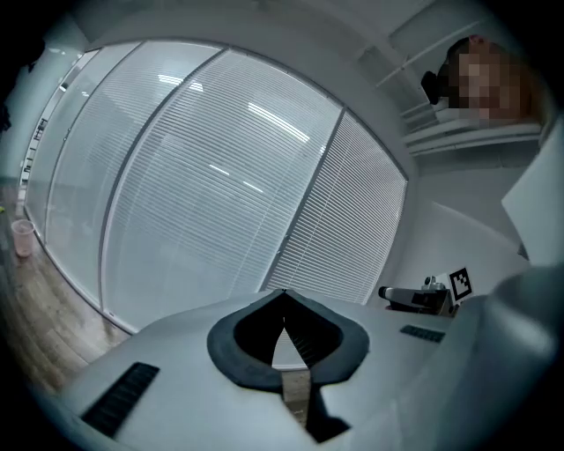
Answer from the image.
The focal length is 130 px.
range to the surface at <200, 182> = 63.6 centimeters.
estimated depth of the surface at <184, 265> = 64.5 centimeters.
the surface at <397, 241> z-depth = 118.9 centimeters.
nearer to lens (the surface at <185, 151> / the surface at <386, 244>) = The surface at <185, 151>.
